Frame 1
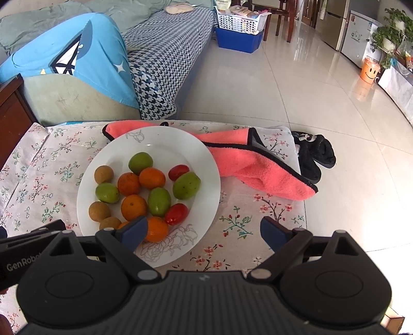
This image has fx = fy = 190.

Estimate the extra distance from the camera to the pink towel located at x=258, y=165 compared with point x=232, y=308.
192 millimetres
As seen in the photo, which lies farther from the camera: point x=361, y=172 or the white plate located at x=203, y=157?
Point x=361, y=172
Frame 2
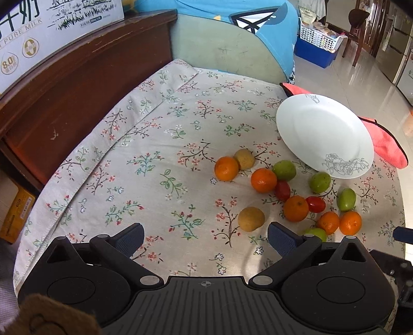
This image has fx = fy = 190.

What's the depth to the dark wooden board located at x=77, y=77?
210 millimetres
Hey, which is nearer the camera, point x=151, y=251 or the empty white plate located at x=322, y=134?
Point x=151, y=251
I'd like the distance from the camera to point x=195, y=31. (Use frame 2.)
381 millimetres
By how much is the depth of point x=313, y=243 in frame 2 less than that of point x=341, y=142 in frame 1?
677 millimetres
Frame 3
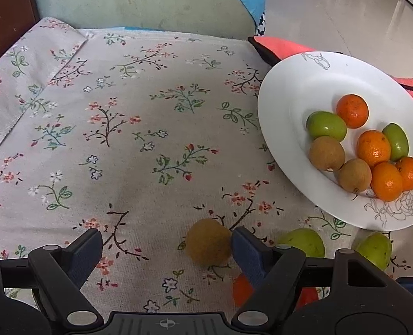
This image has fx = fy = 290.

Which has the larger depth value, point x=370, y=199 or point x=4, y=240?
Point x=370, y=199
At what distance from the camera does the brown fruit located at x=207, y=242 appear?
164 millimetres
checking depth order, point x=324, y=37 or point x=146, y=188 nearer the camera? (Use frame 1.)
Point x=146, y=188
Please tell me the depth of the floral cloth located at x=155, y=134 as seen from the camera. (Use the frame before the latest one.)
308 millimetres
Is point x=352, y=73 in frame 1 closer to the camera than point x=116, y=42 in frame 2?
No
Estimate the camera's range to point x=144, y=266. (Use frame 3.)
172 millimetres
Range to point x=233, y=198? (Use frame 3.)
208 millimetres
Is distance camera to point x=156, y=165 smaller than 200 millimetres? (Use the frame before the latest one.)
No
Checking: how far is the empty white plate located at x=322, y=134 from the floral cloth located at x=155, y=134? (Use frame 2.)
298 millimetres
